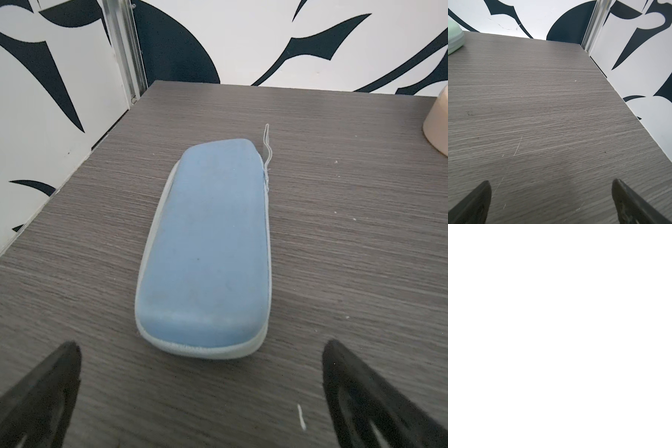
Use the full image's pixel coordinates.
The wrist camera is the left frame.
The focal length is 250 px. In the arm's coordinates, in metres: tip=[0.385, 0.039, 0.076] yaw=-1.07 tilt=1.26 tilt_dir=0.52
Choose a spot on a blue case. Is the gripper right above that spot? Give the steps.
Blue case: pixel (208, 248)
Where the gripper would land: (197, 401)
Gap right in the image ≈ 0.011 m
Gap up in the image ≈ 0.064 m
Image right, in the arm's axes = (cos(yaw), sin(yaw)) = (cos(-1.07), sin(-1.07)) = (0.480, -0.877)
Image up, in the arm's axes = (-sin(yaw), cos(yaw)) = (0.877, 0.480)
Move = gap right · image right + gap up · image up = 0.011 · (0.480, -0.877) + 0.064 · (0.877, 0.480) = (0.061, 0.021) m
Goal = tip + move = (0.385, 0.039) + (0.061, 0.021) = (0.446, 0.060) m
Distance to move = √(0.061² + 0.021²) = 0.065 m
Lined up (within 0.02 m)? 0.065 ≥ 0.02, so no
